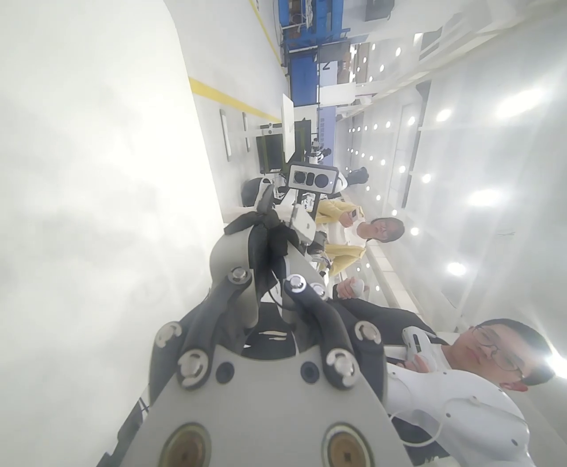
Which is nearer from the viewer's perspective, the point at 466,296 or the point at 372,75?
the point at 466,296

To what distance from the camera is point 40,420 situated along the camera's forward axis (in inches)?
7.85

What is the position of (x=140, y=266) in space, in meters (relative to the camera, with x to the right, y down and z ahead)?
(-0.214, 0.056, 0.320)

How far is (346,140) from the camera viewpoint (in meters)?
7.22

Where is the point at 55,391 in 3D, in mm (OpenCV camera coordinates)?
(-233, 171, 212)

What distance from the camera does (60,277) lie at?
0.22m

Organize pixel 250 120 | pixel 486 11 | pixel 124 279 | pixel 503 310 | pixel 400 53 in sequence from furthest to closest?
pixel 400 53 > pixel 486 11 > pixel 503 310 > pixel 250 120 > pixel 124 279

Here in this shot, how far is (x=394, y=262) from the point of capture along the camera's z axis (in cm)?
591.1

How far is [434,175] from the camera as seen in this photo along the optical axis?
4729 mm

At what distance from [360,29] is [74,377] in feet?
24.19

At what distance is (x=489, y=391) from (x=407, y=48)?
8643 mm

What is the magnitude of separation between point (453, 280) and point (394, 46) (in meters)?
6.89

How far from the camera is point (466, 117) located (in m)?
4.07

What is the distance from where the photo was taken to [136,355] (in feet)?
1.01

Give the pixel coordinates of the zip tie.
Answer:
(273, 293)

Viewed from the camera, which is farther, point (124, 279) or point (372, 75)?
point (372, 75)

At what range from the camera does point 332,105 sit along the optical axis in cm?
634.7

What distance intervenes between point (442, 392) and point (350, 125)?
8123mm
